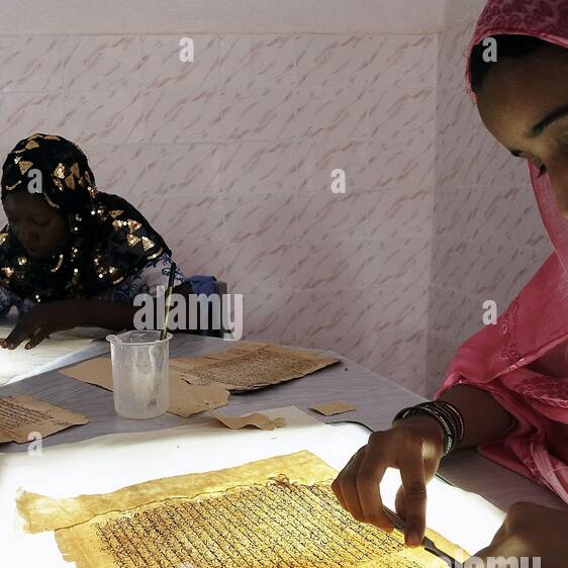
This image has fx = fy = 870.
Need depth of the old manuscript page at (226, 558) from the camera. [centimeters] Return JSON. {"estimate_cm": 55.3}
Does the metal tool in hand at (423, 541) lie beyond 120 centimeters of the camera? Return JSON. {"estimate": false}
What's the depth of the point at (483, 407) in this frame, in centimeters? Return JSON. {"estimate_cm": 72.8}
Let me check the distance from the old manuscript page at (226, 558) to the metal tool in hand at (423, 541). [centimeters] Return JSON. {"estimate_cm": 12.5}
